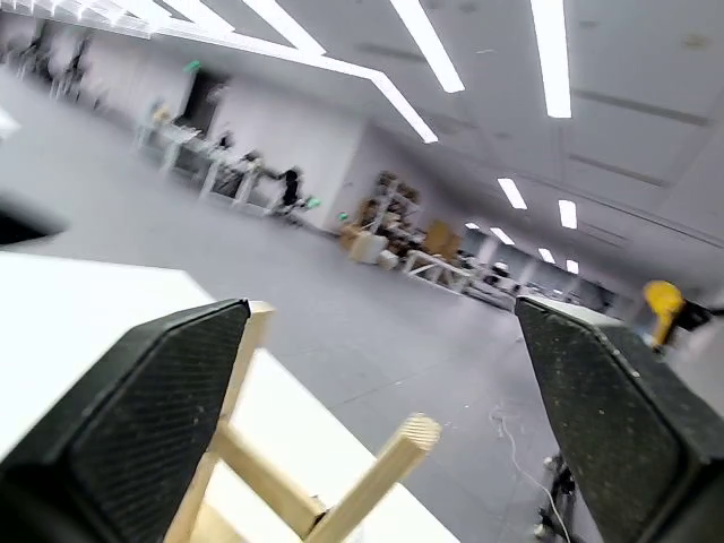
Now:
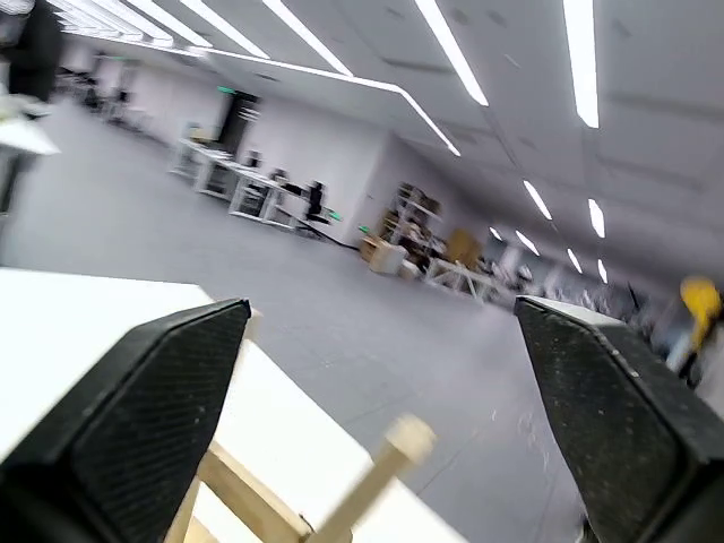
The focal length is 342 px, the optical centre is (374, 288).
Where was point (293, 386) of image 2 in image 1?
[283, 378]
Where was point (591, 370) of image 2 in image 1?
on the gripper
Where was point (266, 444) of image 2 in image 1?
[262, 435]
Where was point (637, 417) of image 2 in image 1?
on the gripper
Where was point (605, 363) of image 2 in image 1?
on the gripper
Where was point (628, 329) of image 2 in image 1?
on the gripper
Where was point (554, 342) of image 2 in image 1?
on the gripper
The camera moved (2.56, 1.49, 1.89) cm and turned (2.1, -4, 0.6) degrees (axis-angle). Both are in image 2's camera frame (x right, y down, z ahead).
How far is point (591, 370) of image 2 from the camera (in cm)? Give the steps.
Match in image 1: it moves with the camera, so can't triangulate
Estimated depth ≈ 6.6 cm
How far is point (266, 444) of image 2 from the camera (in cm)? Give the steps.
Match in image 1: (262, 435)
Lens distortion: small
Without the rotation = (262, 435) rotated by (-2.1, 4, -0.6) degrees = (288, 448)
Disparity in x = 288 - 266 = 22 px
Pixels from centre = 288 - 374 = -86 px
Depth = (focal length · move right - pixels from centre · move ahead) / disparity = (342 · 2.56 - (-86) · 1.89) / 22 = (875.52 - (-162.54)) / 22 = 1038.06 / 22 = 47.2 cm
